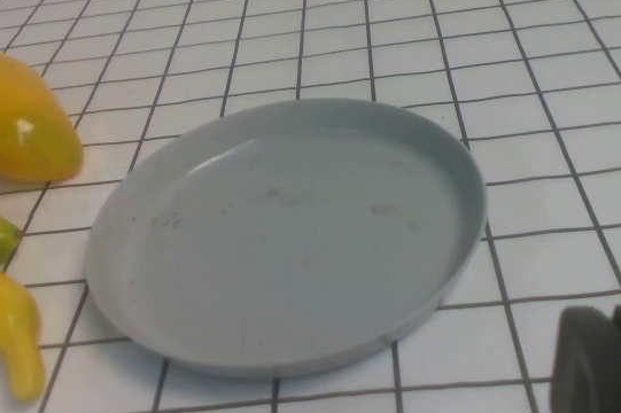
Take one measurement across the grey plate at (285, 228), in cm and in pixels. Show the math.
True size ≈ 19.8 cm
Edge pixels: (90, 288), (484, 190)
Size in the image = √((484 - 90)² + (288 - 190)²) = 406 px
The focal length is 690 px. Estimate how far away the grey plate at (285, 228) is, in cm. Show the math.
Distance from the camera = focal length · true size / size in the image = 690 · 19.8 / 406 = 33.7 cm
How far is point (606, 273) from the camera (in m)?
0.33
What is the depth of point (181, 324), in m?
0.33
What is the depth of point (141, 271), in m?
0.36
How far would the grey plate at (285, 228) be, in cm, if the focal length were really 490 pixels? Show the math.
Distance from the camera = focal length · true size / size in the image = 490 · 19.8 / 406 = 23.9 cm
